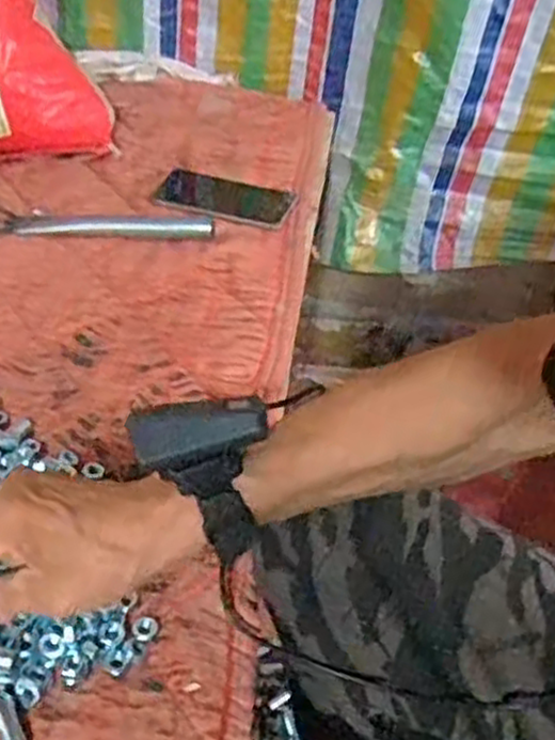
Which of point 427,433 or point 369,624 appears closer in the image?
point 427,433

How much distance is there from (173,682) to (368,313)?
945 millimetres

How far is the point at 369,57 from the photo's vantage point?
102.1 centimetres

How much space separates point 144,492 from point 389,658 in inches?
7.43

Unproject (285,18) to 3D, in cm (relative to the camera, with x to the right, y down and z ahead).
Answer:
(0.6, -44.5, 101.8)

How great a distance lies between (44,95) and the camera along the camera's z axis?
2.789ft

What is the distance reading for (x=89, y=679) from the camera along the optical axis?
0.470 metres

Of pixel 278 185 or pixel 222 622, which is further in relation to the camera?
pixel 278 185

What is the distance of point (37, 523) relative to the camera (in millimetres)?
395

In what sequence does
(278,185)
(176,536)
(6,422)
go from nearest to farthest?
1. (176,536)
2. (6,422)
3. (278,185)

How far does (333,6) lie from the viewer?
0.989 m

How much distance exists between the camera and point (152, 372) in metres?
0.688

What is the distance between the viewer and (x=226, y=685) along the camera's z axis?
0.487m

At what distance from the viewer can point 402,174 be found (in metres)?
1.152

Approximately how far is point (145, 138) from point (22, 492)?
66.2 cm

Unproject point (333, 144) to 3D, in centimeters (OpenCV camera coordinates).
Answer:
(7.4, -31.8, 114.3)

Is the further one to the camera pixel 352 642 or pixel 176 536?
pixel 352 642

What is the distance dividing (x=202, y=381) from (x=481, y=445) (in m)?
0.295

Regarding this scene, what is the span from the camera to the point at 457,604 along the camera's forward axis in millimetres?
487

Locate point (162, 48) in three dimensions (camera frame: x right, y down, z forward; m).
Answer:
(-0.155, -0.427, 1.043)

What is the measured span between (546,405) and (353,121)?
2.514 ft

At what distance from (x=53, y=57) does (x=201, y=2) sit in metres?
0.241

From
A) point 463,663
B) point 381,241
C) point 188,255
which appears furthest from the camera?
point 381,241
